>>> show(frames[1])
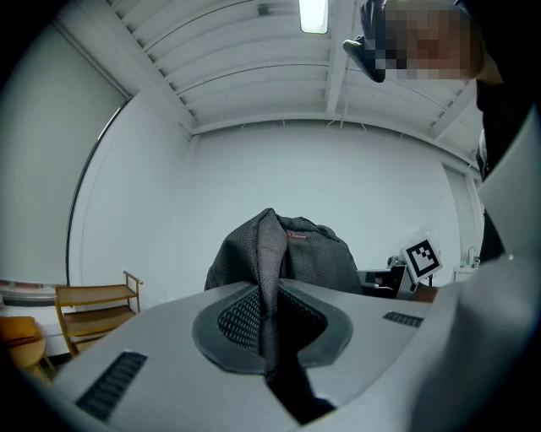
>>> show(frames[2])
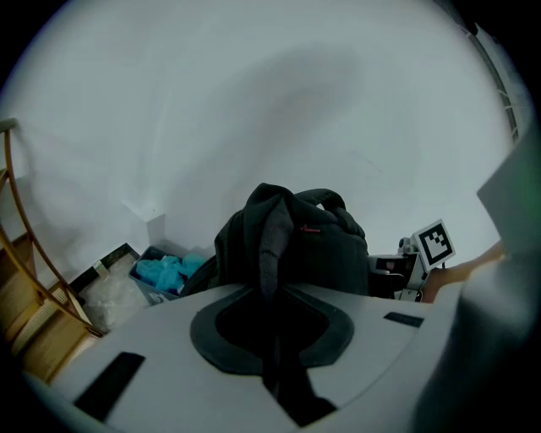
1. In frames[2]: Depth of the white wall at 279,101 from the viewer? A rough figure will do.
Estimated at 0.3 m.
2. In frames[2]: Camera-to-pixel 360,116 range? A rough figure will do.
0.3 m, roughly.
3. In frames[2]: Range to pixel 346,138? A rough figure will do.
I'd estimate 0.3 m.
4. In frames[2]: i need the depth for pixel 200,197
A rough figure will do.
Looks like 0.4 m.
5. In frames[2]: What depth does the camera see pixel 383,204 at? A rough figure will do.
Its depth is about 0.4 m.
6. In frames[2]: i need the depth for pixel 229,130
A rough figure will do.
Approximately 0.3 m.
